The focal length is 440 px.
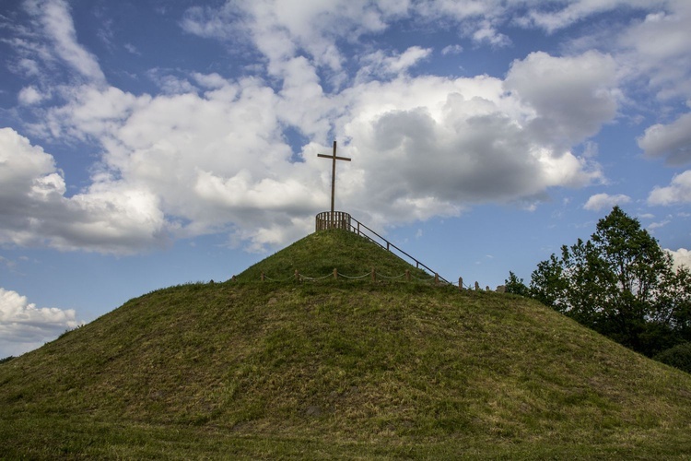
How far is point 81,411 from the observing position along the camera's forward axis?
1786cm

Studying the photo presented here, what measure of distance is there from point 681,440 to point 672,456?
2.72 metres

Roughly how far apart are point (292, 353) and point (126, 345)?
1012cm

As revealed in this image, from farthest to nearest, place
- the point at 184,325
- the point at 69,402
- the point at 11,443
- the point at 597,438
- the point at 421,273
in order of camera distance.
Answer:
the point at 421,273 > the point at 184,325 > the point at 69,402 > the point at 597,438 > the point at 11,443

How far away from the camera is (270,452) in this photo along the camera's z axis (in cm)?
1234

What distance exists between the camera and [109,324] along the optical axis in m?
27.9

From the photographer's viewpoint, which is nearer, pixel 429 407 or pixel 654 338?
pixel 429 407

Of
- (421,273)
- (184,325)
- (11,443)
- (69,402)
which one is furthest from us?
(421,273)

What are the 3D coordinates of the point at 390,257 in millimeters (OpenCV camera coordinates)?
(3564, 2168, 35312)

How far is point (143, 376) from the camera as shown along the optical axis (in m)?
20.2

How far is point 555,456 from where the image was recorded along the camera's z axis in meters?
12.4

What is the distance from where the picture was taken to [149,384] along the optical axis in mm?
19406

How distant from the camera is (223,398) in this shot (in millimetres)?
17359

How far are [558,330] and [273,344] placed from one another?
1631cm

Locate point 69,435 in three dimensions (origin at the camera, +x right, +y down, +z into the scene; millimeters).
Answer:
(-7786, 5784, 12492)

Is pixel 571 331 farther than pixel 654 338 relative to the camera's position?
No

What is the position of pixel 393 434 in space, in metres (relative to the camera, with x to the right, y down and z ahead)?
(1.57, 6.62, 14.36)

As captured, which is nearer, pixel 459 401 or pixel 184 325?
pixel 459 401

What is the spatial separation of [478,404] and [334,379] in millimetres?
5571

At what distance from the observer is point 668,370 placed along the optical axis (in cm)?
2428

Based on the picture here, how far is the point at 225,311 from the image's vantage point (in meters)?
25.6

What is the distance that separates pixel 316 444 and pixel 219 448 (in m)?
2.79

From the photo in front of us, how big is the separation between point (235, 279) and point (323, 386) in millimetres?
15591
